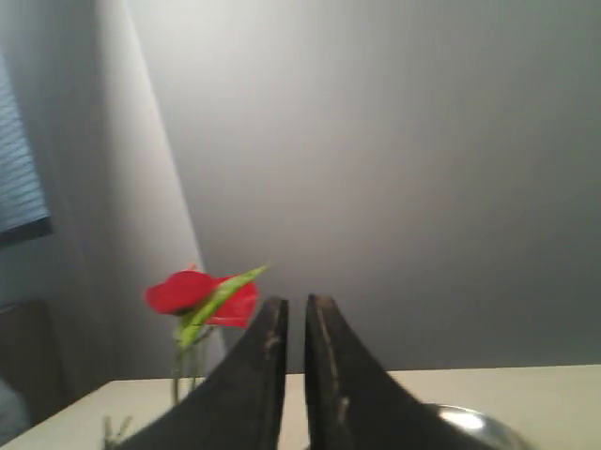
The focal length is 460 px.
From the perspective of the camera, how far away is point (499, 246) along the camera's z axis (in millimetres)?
880

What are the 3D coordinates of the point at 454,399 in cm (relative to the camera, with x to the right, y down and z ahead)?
(20.7, 26.0, 62.7)

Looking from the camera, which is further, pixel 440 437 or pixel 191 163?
pixel 191 163

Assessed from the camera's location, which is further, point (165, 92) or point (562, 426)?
point (165, 92)

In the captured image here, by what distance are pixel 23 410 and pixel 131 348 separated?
0.458m

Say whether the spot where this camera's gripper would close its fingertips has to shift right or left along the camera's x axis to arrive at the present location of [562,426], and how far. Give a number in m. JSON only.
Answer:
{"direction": "right", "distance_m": 0.289}

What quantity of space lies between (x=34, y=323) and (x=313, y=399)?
200.3 cm

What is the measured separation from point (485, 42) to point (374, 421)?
0.883 m

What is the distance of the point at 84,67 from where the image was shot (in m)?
1.324

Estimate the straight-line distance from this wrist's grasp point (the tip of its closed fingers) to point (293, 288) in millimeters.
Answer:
991

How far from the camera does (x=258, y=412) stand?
0.222 feet

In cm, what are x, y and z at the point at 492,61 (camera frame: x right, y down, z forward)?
(34.1, -25.7, 82.6)

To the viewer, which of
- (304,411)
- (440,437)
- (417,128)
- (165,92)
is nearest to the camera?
(440,437)

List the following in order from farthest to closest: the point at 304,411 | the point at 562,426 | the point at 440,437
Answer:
the point at 304,411, the point at 562,426, the point at 440,437

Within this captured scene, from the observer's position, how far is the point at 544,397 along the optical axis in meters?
0.572

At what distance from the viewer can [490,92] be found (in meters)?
0.838

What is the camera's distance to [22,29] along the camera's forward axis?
4.684ft

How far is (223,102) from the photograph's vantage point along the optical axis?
3.548 ft

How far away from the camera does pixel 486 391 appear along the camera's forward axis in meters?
0.624

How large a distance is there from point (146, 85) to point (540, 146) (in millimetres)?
938

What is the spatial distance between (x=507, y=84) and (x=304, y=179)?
43.9 centimetres

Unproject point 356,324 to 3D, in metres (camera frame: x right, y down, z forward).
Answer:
(0.127, 0.266, 1.041)

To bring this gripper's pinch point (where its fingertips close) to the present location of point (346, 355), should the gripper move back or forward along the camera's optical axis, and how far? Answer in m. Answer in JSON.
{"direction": "back", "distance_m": 0.034}

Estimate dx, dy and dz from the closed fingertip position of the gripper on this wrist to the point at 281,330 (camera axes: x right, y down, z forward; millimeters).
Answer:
(-3, -6, -24)

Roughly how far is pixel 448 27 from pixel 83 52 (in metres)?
1.004

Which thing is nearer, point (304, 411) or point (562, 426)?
point (562, 426)

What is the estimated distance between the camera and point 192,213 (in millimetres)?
1195
